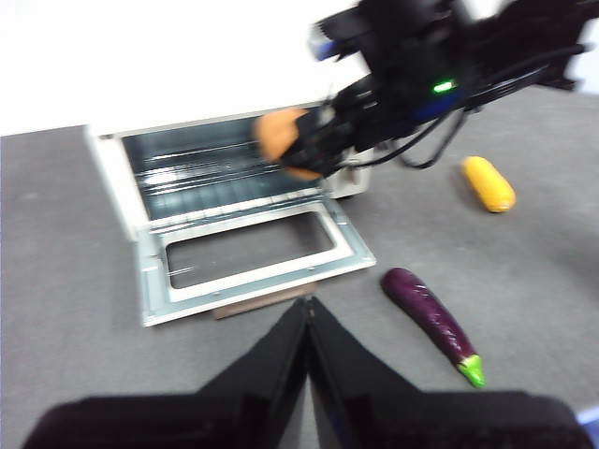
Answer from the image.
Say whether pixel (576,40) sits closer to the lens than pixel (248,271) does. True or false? True.
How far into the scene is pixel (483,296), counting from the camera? 0.564 meters.
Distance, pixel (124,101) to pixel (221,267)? 0.246 meters.
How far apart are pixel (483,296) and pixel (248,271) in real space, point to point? 0.318 meters.
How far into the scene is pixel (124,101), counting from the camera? 0.517 meters.
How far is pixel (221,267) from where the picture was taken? 0.599 meters.
